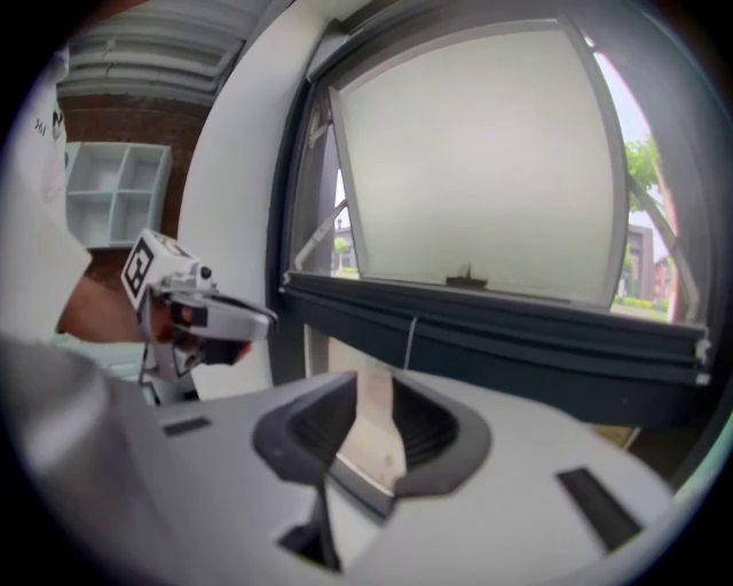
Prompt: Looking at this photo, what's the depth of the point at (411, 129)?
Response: Around 389 millimetres.

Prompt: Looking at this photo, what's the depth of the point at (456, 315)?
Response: Around 182 millimetres.

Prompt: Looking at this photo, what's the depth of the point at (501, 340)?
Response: Around 151 millimetres.

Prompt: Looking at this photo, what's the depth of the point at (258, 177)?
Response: Around 407 millimetres.

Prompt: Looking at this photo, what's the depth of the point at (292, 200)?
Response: Around 430 millimetres.

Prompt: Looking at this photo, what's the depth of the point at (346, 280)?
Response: Around 297 millimetres.

